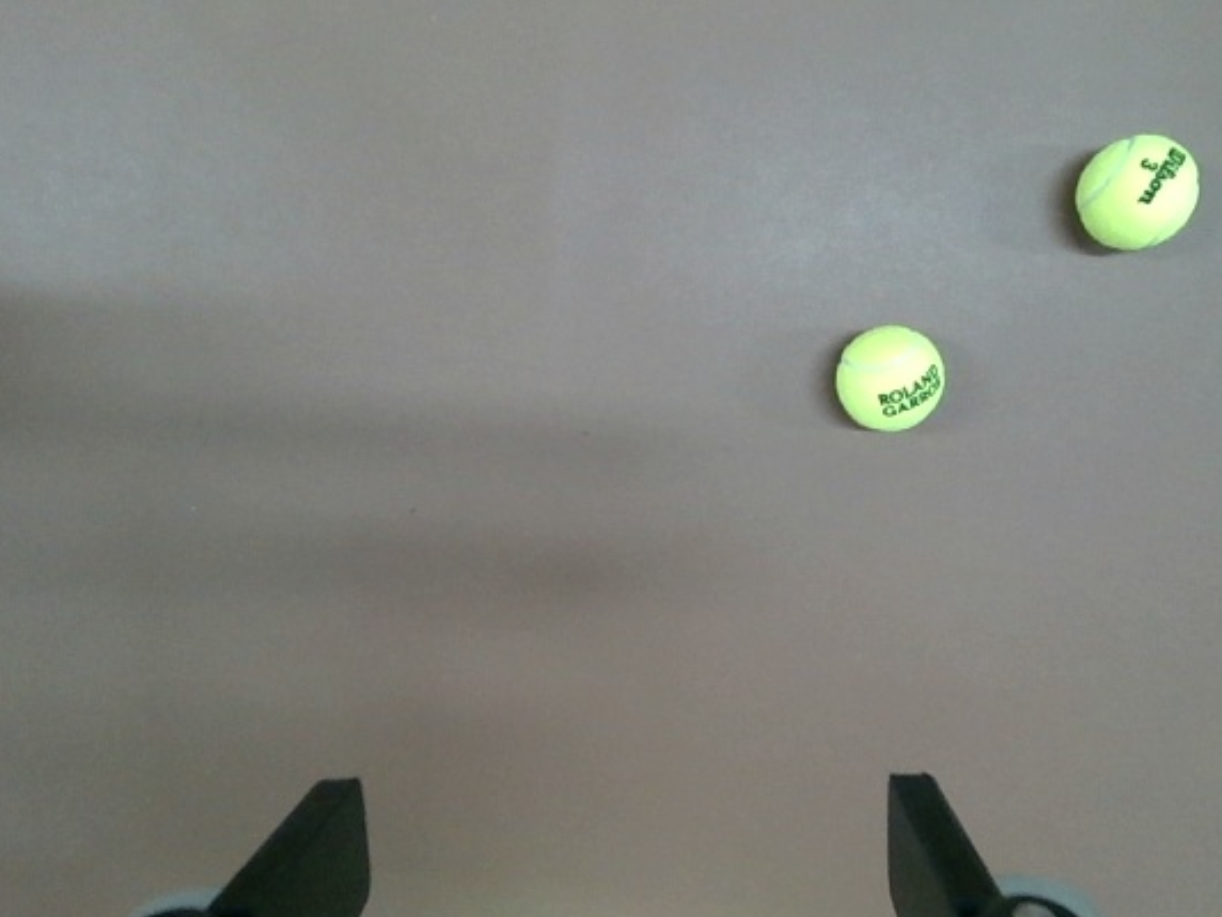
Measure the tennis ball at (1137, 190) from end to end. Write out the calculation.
Real span ≈ 6.7 cm
Edges: (1137, 136), (1137, 248)
Span in the image = 248 - 136 = 112 px
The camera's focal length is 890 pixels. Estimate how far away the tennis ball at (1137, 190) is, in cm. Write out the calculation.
Distance = focal length × real span / span in the image = 890 × 6.7 / 112 = 53.2 cm
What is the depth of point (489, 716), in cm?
66.5
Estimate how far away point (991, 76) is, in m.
0.576
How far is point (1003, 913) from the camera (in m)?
0.106
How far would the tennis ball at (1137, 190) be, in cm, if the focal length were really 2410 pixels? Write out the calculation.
Distance = focal length × real span / span in the image = 2410 × 6.7 / 112 = 144.2 cm
